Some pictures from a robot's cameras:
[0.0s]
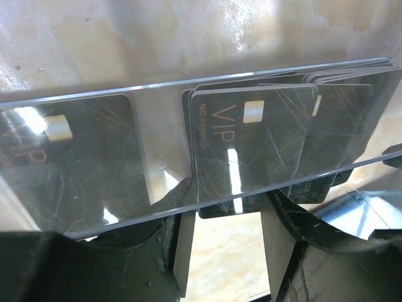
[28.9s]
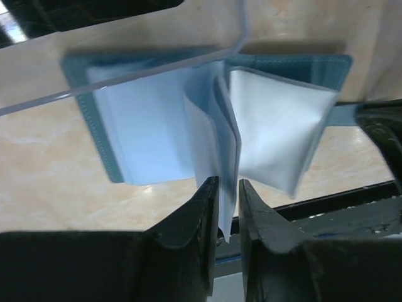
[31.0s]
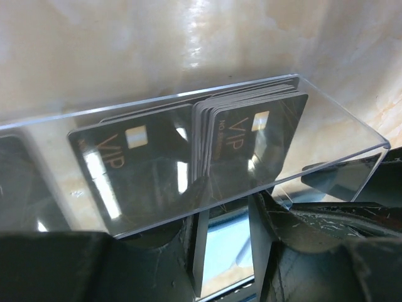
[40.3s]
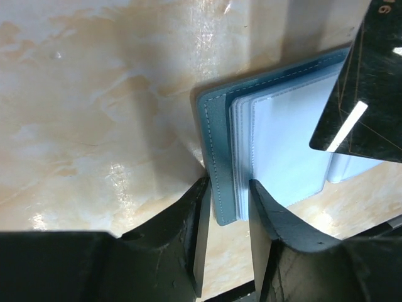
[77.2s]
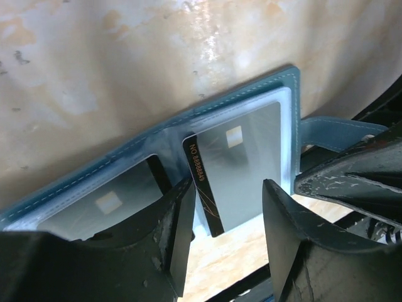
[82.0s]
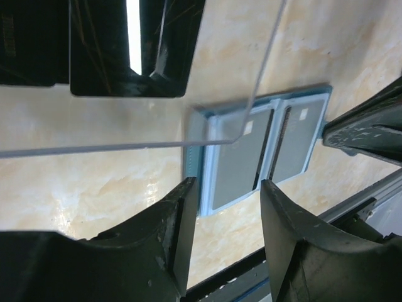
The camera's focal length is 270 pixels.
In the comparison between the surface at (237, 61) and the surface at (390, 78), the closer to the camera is the surface at (237, 61).
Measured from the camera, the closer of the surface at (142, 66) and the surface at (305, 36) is the surface at (142, 66).
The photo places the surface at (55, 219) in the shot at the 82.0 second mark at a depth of 0.173 metres.
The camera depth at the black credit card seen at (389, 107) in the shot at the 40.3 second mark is 0.083 metres.
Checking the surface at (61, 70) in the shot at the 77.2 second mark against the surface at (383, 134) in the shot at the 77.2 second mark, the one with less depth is the surface at (61, 70) in the shot at the 77.2 second mark.
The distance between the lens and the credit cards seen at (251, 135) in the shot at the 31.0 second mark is 0.151 metres.
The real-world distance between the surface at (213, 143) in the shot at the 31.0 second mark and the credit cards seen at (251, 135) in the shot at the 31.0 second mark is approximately 0.024 metres.
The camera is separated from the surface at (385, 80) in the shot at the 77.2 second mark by 0.171 metres.
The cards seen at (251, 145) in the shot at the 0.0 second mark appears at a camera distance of 0.129 metres.
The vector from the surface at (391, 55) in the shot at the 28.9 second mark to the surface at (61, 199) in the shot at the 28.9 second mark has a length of 0.265 metres.
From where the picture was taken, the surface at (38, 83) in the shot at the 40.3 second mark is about 0.090 metres away.
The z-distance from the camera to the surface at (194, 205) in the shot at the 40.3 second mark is 0.104 metres.
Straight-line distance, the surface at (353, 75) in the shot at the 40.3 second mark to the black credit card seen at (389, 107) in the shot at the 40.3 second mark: 0.018 metres.
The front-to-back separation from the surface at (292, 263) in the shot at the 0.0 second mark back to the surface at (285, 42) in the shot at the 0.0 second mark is 0.050 metres.
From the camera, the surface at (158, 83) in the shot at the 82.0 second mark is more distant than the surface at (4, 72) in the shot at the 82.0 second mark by 0.025 metres.
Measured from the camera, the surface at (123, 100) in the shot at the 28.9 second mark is 0.165 metres away.
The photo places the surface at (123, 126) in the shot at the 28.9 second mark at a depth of 0.178 metres.
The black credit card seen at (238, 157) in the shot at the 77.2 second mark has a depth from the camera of 0.149 metres.
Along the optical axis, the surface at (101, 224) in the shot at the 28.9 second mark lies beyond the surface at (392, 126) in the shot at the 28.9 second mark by 0.112 metres.
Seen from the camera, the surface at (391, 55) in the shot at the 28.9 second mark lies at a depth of 0.161 metres.
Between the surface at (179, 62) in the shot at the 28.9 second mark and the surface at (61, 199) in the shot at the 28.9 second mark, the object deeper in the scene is the surface at (61, 199) in the shot at the 28.9 second mark.
